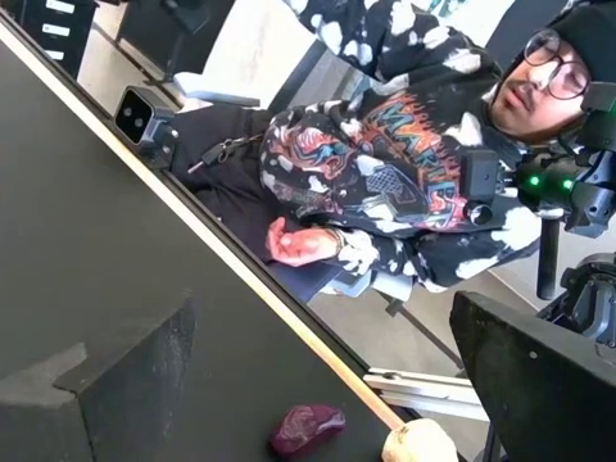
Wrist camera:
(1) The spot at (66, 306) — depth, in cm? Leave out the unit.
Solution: 23.8
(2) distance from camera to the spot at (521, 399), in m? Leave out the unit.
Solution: 0.081
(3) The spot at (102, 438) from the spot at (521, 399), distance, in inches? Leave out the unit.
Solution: 3.0
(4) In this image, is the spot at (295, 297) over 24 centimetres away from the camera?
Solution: yes
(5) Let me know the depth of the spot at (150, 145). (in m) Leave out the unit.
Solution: 0.402
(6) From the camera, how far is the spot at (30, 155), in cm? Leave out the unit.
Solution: 31.4
